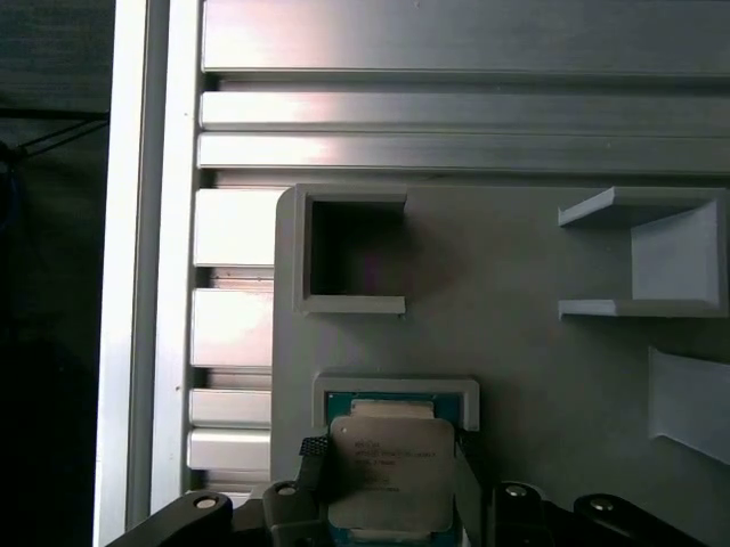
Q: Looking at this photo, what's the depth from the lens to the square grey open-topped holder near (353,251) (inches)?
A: 6.8 inches
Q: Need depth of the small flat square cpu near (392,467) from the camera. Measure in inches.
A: 6.0 inches
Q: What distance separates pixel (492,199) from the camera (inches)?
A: 6.8 inches
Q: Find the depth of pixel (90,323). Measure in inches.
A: 41.0 inches
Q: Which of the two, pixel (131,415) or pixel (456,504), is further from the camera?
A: Pixel (131,415)
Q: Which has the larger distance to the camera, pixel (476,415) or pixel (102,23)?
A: Pixel (102,23)
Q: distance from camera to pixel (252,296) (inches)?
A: 7.1 inches
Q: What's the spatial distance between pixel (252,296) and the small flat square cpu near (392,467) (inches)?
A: 3.3 inches
